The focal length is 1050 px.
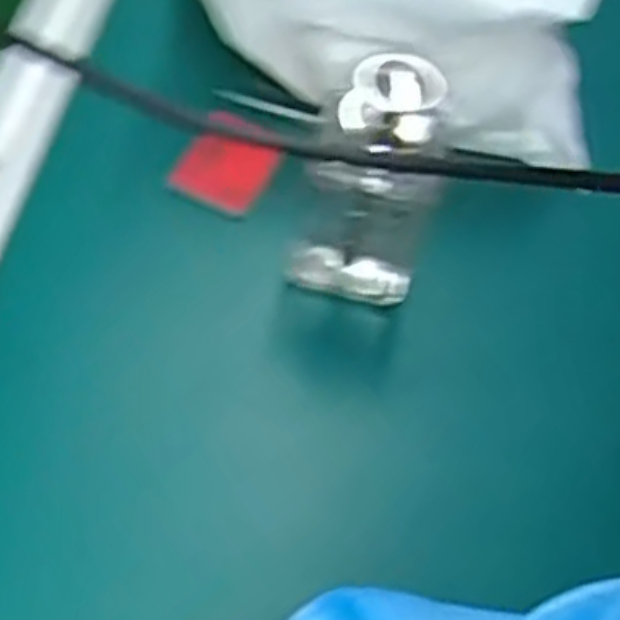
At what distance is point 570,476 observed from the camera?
470 millimetres

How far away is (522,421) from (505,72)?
0.16 metres

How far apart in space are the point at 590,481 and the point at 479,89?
0.18m

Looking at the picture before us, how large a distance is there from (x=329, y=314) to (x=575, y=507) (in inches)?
5.33

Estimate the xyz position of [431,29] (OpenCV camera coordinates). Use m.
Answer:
(0.052, -0.121, 0.456)

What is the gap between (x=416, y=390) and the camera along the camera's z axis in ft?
1.58

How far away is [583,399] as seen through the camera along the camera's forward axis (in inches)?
17.94

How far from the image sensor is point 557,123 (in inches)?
20.15

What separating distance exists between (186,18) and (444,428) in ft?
0.83

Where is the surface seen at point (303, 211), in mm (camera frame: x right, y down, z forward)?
(-3, -44, 466)

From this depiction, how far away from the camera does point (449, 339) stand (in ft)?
1.53

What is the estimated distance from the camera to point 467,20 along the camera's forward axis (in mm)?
450

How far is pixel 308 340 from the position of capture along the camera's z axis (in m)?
0.49

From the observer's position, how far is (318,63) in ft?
1.58

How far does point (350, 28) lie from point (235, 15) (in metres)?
0.07

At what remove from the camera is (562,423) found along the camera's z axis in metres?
0.46

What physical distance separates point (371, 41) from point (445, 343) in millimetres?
138

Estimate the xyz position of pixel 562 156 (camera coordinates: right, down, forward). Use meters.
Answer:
(0.121, -0.074, 0.514)
